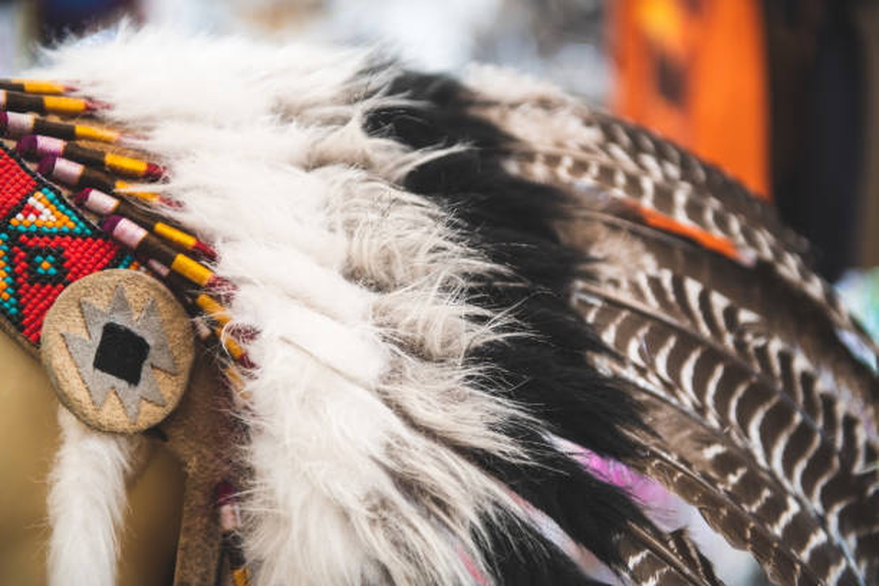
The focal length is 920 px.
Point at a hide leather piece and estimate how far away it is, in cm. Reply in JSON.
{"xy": [118, 351], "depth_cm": 37.2}
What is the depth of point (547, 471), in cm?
38.8
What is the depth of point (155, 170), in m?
0.405
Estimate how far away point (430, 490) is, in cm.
37.5
